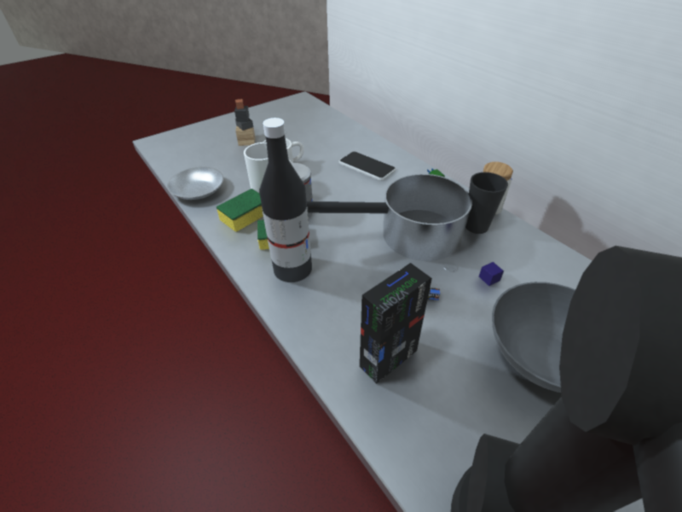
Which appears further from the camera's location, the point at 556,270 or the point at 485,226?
the point at 485,226

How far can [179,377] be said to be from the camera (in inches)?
55.50

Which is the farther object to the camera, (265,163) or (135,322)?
(135,322)

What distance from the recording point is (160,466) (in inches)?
47.28

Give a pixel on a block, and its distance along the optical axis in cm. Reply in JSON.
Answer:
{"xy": [491, 273], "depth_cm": 74.4}

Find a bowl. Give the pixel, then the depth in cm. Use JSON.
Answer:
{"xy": [195, 183], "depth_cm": 101.4}

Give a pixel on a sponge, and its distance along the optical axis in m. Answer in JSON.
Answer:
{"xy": [240, 210], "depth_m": 0.875}

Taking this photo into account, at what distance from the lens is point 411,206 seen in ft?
3.004

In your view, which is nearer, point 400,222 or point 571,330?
point 571,330

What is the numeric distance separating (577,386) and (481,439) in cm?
27.0

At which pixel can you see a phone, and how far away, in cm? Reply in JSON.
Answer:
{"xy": [367, 165], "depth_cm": 105.4}

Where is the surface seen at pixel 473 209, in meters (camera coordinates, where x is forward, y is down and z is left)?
(0.830, -0.095, -0.270)

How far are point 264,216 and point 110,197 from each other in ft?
6.191

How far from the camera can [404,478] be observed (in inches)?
20.61

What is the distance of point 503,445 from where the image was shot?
0.419 metres

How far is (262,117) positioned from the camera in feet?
4.218

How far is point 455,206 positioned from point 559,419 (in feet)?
2.061

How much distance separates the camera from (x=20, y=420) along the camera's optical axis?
130.7cm

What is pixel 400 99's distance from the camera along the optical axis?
1.217 metres

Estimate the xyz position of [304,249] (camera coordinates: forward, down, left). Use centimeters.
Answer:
(73.4, -1.2, 6.5)

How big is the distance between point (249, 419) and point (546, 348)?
970mm
